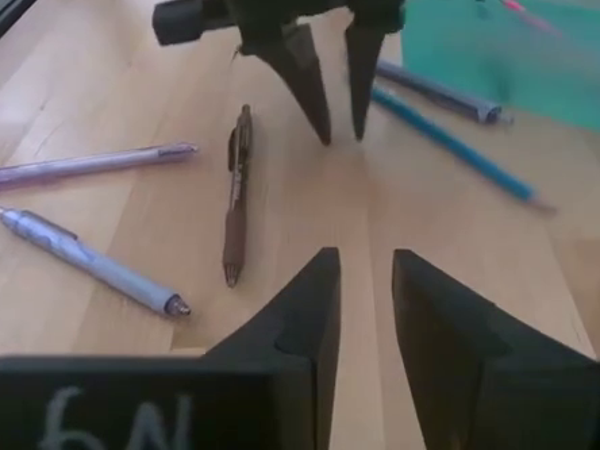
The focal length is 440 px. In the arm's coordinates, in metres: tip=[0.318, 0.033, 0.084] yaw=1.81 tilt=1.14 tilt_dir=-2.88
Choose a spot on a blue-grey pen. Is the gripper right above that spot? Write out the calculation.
Blue-grey pen: pixel (29, 226)
Where the gripper would land: (363, 418)
Offset right in the picture ≈ -0.179 m
Offset up in the picture ≈ 0.098 m
Picture right, in the arm's axes = (cos(yaw), sin(yaw)) = (cos(1.81), sin(1.81)) = (-0.237, 0.972)
Picture up, in the arm's axes = (-sin(yaw), cos(yaw)) = (-0.972, -0.237)
Move = offset right × picture right + offset up × picture up = -0.179 × (-0.237, 0.972) + 0.098 × (-0.972, -0.237) = (-0.053, -0.197) m
Goal = tip + move = (0.318, 0.033) + (-0.053, -0.197) = (0.265, -0.164) m
Length of the move = √((-0.053)² + (-0.197)²) = 0.204 m
Lined up (within 0.02 m)? 0.204 ≥ 0.02, so no
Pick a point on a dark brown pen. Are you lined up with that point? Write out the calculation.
Dark brown pen: pixel (241, 134)
Where the gripper would land: (363, 418)
Offset right in the picture ≈ -0.070 m
Offset up in the picture ≈ 0.173 m
Picture right, in the arm's axes = (cos(yaw), sin(yaw)) = (cos(1.81), sin(1.81)) = (-0.237, 0.972)
Picture up, in the arm's axes = (-sin(yaw), cos(yaw)) = (-0.972, -0.237)
Move = offset right × picture right + offset up × picture up = -0.070 × (-0.237, 0.972) + 0.173 × (-0.972, -0.237) = (-0.152, -0.109) m
Goal = tip + move = (0.318, 0.033) + (-0.152, -0.109) = (0.166, -0.076) m
Length of the move = √((-0.152)² + (-0.109)²) = 0.187 m
Lined up (within 0.02 m)? 0.187 ≥ 0.02, so no
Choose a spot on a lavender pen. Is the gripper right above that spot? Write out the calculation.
Lavender pen: pixel (2, 179)
Where the gripper would land: (363, 418)
Offset right in the picture ≈ -0.217 m
Offset up in the picture ≈ 0.139 m
Picture right, in the arm's axes = (cos(yaw), sin(yaw)) = (cos(1.81), sin(1.81)) = (-0.237, 0.972)
Picture up, in the arm's axes = (-sin(yaw), cos(yaw)) = (-0.972, -0.237)
Move = offset right × picture right + offset up × picture up = -0.217 × (-0.237, 0.972) + 0.139 × (-0.972, -0.237) = (-0.084, -0.244) m
Goal = tip + move = (0.318, 0.033) + (-0.084, -0.244) = (0.234, -0.211) m
Length of the move = √((-0.084)² + (-0.244)²) = 0.258 m
Lined up (within 0.02 m)? 0.258 ≥ 0.02, so no
